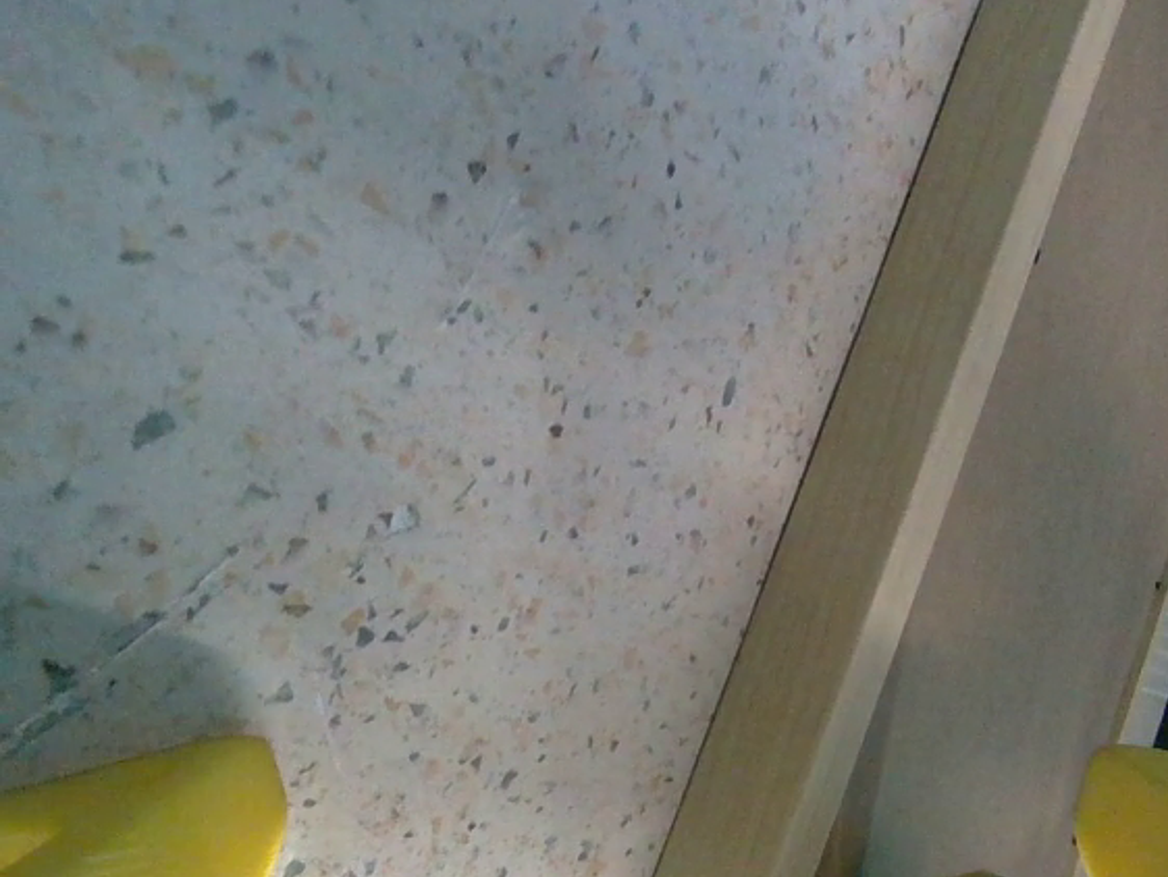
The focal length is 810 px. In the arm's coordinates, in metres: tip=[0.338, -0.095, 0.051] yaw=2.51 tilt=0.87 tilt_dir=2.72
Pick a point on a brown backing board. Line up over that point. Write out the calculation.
Brown backing board: at (763, 792)
Spot straight below the gripper: (465, 665)
Offset right in the image ≈ 0.055 m
Offset up in the image ≈ -0.046 m
Image right, in the arm's axes = (cos(yaw), sin(yaw)) = (cos(2.51), sin(2.51)) = (-0.807, 0.590)
Image up, in the arm's axes = (-sin(yaw), cos(yaw)) = (-0.590, -0.807)
Move = offset right × image right + offset up × image up = 0.055 × (-0.807, 0.590) + (-0.046) × (-0.590, -0.807) = (-0.017, 0.070) m
Goal = tip + move = (0.338, -0.095) + (-0.017, 0.070) = (0.321, -0.025) m
Length of the move = √((-0.017)² + 0.070²) = 0.072 m
Lined up before moving (within 0.02 m)? 0.072 ≥ 0.02, so no
